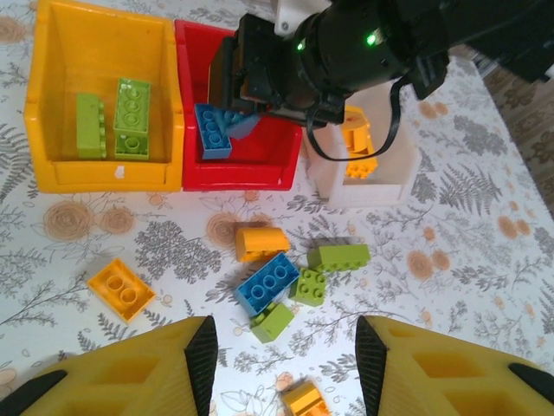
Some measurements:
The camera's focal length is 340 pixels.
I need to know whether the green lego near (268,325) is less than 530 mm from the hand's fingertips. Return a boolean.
true

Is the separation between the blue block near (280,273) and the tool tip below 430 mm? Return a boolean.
true

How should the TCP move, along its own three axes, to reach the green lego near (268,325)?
left 13 mm, then down 157 mm, then forward 159 mm

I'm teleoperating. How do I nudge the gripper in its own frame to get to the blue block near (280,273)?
left 3 mm, then down 140 mm, then forward 214 mm

